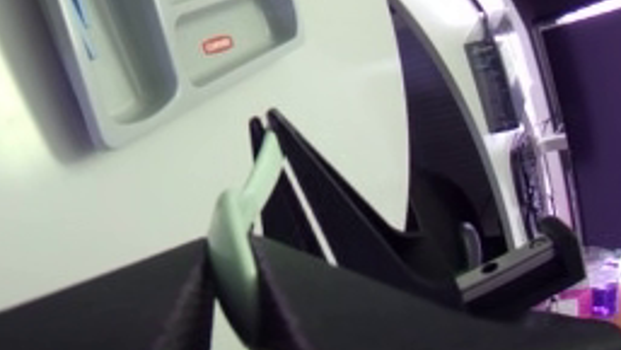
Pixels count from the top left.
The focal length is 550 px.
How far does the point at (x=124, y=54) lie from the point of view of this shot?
around 383 mm

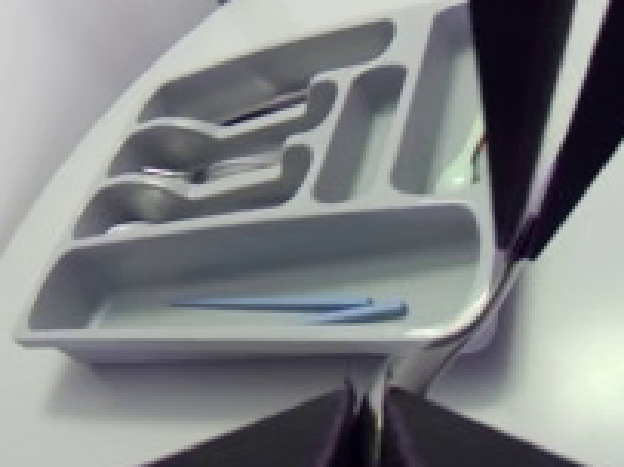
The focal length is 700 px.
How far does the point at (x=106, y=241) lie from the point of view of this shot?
around 499 mm

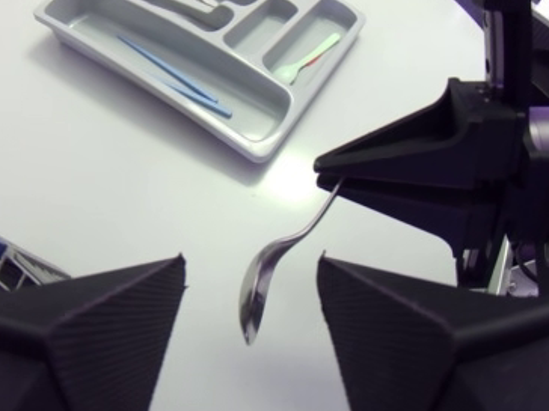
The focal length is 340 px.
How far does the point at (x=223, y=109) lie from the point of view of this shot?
around 349 mm

